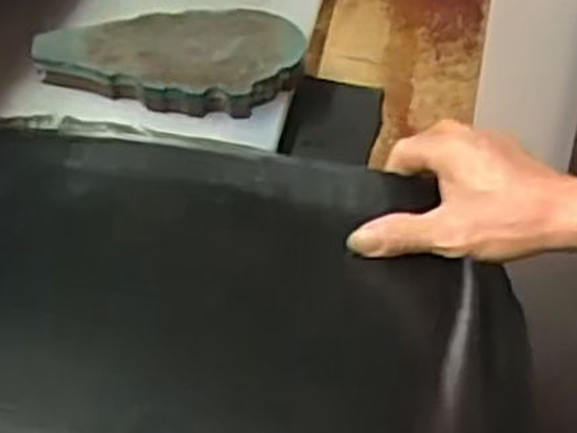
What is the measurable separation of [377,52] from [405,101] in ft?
0.198

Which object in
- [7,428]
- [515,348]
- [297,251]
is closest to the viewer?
[7,428]

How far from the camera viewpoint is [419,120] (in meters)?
0.697

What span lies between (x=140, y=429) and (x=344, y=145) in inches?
11.33

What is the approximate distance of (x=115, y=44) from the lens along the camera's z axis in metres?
0.656

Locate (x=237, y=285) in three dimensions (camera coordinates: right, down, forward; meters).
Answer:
(-0.031, 0.043, 0.579)

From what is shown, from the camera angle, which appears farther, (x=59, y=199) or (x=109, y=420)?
(x=59, y=199)

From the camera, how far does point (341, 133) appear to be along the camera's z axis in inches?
26.55

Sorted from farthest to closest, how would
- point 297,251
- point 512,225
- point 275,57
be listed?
point 275,57 > point 297,251 > point 512,225

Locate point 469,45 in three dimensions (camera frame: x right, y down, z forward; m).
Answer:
(0.150, -0.141, 0.759)

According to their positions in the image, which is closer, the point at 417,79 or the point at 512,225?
the point at 512,225

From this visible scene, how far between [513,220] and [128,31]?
12.36 inches

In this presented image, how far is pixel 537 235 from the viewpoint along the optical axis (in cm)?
50.1

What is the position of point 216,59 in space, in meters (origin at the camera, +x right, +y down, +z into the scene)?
(-0.048, -0.107, 0.641)

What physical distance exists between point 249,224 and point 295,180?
39 mm

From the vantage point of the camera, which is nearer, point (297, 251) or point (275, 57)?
point (297, 251)

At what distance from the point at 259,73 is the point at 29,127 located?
0.150 meters

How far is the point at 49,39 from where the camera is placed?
652 millimetres

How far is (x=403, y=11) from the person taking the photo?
2.602ft

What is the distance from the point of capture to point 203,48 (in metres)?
0.652

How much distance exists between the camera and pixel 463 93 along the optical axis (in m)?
0.718

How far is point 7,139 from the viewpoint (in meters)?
0.604

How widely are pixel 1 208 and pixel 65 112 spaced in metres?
0.078
